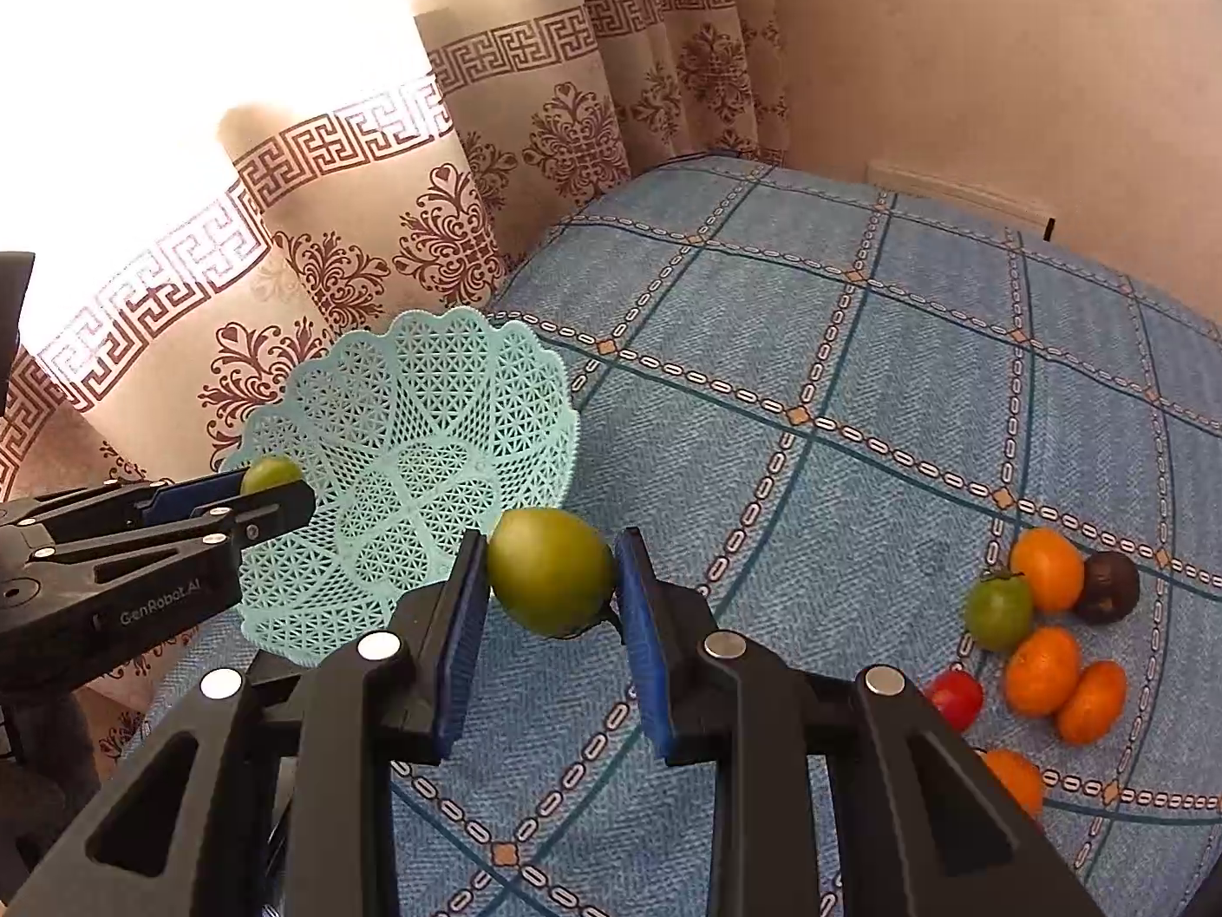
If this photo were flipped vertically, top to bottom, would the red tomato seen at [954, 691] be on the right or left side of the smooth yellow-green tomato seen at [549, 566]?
right
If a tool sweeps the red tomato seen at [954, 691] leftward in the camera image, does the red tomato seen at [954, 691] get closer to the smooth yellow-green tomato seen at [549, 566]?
yes
